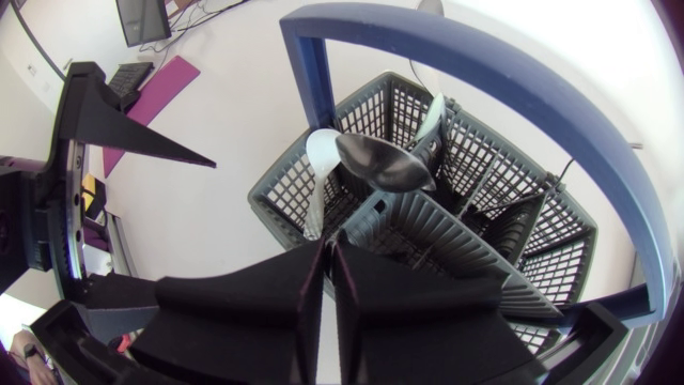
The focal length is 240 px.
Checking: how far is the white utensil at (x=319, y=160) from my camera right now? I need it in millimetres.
I'd estimate 175 mm.
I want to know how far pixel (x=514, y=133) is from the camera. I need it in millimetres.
I'd estimate 265 mm.
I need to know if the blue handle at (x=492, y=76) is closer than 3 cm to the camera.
no
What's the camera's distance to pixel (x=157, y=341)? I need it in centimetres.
Looks like 2.6 cm.
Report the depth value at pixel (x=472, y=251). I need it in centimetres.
12.9 cm, roughly.
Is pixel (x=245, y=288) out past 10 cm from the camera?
no
